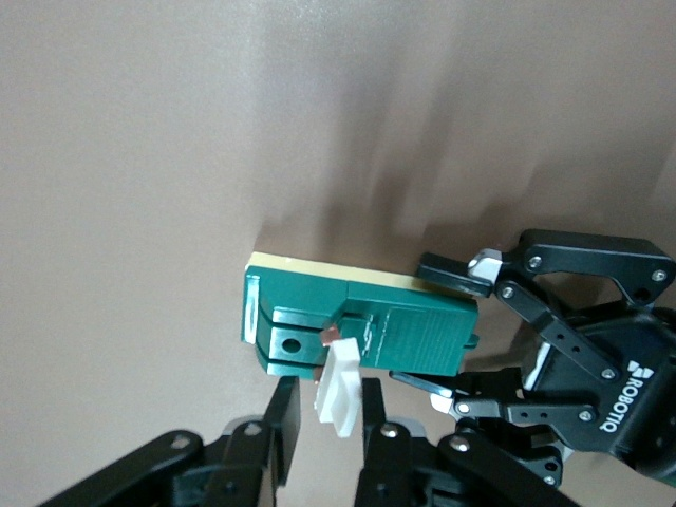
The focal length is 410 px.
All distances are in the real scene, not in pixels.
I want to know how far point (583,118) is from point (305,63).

12.9 centimetres

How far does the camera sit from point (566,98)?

18.3 centimetres

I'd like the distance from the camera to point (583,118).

18.7 centimetres

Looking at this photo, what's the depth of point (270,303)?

18.3 centimetres

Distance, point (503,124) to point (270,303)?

13.5 centimetres

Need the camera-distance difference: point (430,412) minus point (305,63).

8.6 centimetres

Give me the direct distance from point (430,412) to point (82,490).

21.5 centimetres

